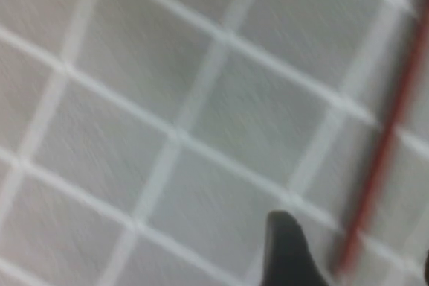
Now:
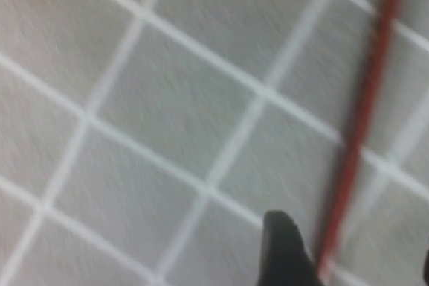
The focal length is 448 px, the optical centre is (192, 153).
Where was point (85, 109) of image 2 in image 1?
[171, 126]
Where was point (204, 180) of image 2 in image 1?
[286, 187]
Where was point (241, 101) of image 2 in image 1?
[319, 112]
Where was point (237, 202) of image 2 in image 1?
[319, 207]
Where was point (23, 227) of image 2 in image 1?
[112, 243]
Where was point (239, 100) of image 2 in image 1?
[317, 110]
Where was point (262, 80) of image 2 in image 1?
[339, 91]
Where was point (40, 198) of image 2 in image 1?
[128, 213]
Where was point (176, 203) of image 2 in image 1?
[260, 211]
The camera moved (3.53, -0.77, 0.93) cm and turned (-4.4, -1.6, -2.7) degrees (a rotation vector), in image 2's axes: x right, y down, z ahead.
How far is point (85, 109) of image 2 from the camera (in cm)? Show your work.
Same point in image 1: (171, 126)
Lens distortion: small
Corrected for the turn = (171, 126) rotated by (4.4, 1.6, 2.7) degrees = (186, 91)
Parallax in x = 186 − 85 = 101 px
Pixels from centre = 186 − 192 = -6 px
Depth = (focal length × move right − pixels from centre × move ahead) ÷ parallax = (448 × 3.53 − (-6) × 0.93) ÷ 101 = (1581.44 − (-5.58)) ÷ 101 = 1587.02 ÷ 101 = 15.7 cm
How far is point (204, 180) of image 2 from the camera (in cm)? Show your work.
Same point in image 1: (286, 187)
Lens distortion: small
Corrected for the turn = (286, 187) rotated by (4.4, 1.6, 2.7) degrees = (298, 157)
Parallax in x = 298 − 204 = 94 px
Pixels from centre = 298 − 192 = 106 px
Depth = (focal length × move right − pixels from centre × move ahead) ÷ parallax = (448 × 3.53 − 106 × 0.93) ÷ 94 = (1581.44 − 98.58) ÷ 94 = 1482.86 ÷ 94 = 15.8 cm
